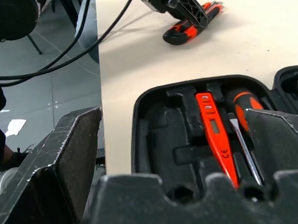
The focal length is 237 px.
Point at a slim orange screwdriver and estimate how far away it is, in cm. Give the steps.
Position in the image: (213, 139)
Edges: (207, 142), (228, 137)
Apparent size = √((228 − 207)² + (142 − 137)²) = 22 px
Real size ≈ 1.9 cm
Distance = focal length × real size / apparent size = 237 × 1.9 / 22 = 20.5 cm
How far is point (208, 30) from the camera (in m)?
0.37
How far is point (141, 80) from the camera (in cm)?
30.3
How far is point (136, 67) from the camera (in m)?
0.32
